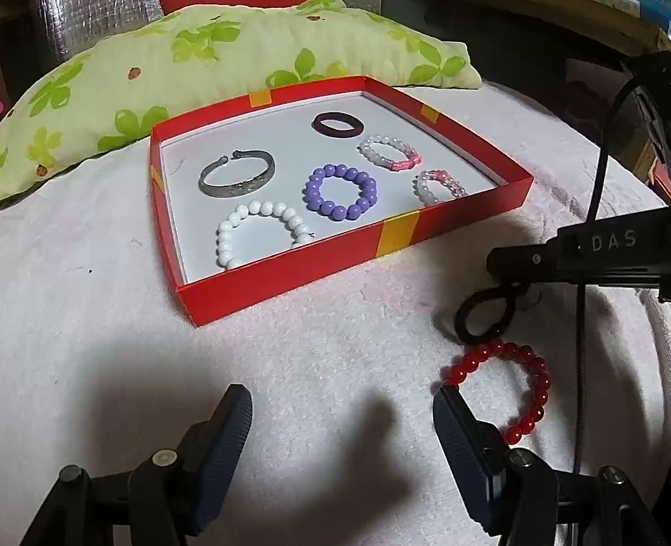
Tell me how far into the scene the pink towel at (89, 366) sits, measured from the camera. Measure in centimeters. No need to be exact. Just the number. 16
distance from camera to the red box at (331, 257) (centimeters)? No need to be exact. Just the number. 18
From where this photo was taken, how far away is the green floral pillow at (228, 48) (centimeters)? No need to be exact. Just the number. 36
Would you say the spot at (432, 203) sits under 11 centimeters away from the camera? No
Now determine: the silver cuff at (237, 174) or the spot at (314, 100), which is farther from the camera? spot at (314, 100)
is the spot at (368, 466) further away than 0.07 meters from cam Yes
